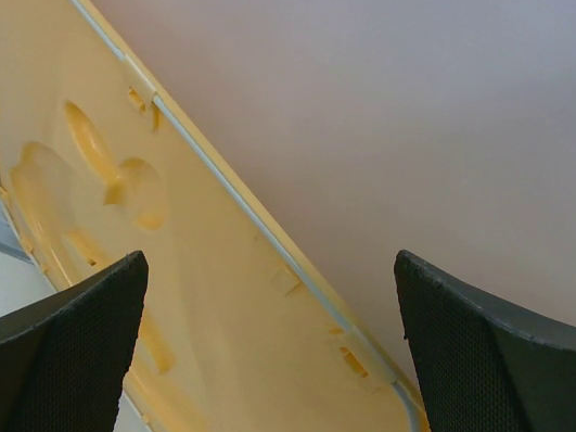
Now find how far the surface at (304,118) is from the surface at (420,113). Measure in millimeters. 69 mm
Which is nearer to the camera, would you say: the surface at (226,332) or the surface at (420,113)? the surface at (226,332)
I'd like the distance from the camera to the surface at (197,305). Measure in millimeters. 216 mm
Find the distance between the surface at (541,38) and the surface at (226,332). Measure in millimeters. 207 mm
